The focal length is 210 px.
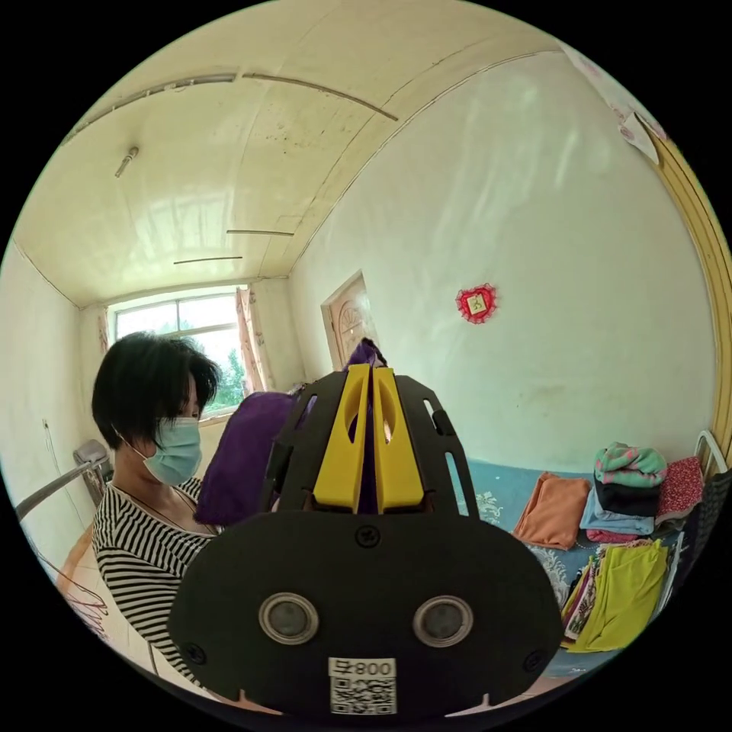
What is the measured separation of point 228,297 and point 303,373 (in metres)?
2.14

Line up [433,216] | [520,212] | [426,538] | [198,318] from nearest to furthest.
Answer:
[426,538] → [520,212] → [433,216] → [198,318]

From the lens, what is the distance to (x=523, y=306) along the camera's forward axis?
1.06m

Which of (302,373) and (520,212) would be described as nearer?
(520,212)

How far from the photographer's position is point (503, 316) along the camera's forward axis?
1179mm

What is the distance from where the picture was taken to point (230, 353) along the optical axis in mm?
3505

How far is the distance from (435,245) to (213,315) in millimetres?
3920

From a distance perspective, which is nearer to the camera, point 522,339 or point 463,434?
point 522,339

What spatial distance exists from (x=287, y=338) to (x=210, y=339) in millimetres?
1501

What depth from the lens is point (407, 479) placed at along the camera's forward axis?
0.212ft

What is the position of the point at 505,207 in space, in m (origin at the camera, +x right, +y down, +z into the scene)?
(0.827, -1.009, 0.917)

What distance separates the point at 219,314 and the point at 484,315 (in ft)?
13.82

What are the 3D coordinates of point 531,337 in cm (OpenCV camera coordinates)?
(96.9, -21.4, 106.6)

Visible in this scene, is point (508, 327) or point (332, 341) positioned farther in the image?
point (332, 341)

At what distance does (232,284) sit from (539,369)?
458.5cm

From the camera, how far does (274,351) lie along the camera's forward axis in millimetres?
3805

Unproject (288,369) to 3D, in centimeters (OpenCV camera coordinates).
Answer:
(-156.3, -7.0, 394.6)

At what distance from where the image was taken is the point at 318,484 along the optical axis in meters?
0.06

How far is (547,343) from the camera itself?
3.260 feet

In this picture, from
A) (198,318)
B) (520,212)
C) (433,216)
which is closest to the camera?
(520,212)

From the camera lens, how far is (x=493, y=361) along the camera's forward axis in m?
1.31

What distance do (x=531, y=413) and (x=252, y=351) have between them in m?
4.06

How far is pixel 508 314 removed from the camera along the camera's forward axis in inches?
45.17
